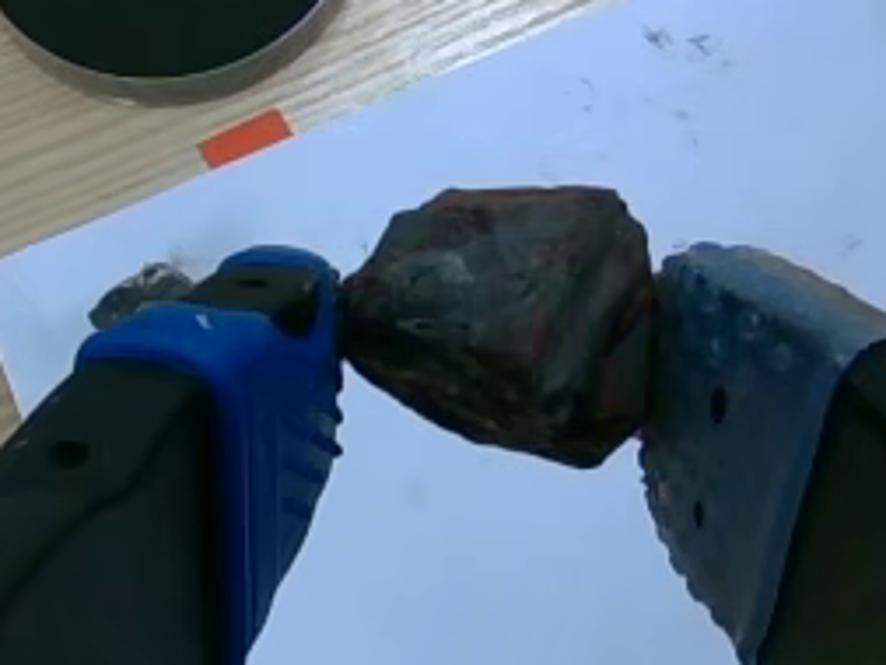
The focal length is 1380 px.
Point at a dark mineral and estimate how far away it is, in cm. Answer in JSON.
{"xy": [499, 302], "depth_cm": 13.2}
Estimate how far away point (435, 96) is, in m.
0.31
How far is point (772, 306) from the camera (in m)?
0.12
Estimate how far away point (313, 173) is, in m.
0.30
